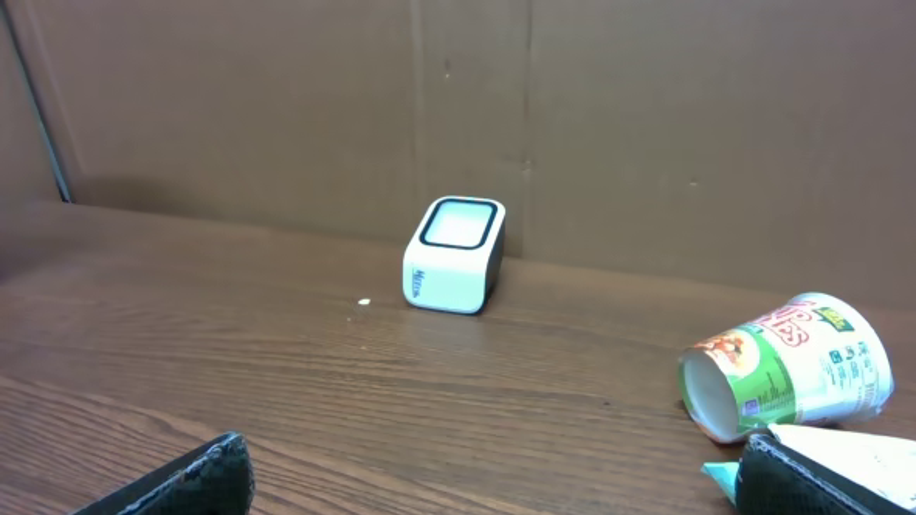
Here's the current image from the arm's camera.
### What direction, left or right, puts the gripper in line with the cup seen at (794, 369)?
Right

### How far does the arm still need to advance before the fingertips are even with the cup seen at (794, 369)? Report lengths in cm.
20.3 cm

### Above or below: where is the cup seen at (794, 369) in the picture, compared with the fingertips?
Above

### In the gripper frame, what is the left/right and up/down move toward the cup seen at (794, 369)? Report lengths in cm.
Right 19.8 cm, then down 12.1 cm

